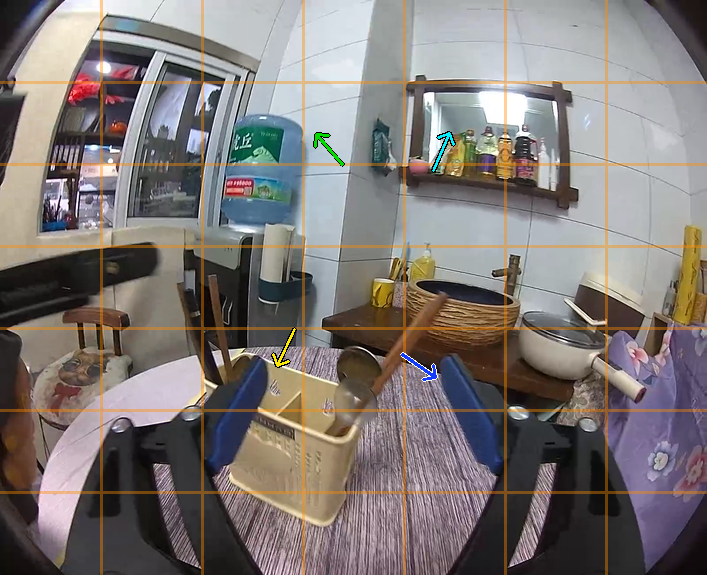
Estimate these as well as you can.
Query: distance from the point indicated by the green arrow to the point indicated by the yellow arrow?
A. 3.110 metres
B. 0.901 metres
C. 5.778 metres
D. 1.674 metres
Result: B
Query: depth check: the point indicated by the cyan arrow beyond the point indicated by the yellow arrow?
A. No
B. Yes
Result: B
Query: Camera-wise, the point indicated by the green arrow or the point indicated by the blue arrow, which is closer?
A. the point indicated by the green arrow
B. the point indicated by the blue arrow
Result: B
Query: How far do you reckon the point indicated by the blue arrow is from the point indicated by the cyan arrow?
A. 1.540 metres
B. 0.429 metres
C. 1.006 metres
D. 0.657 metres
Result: C
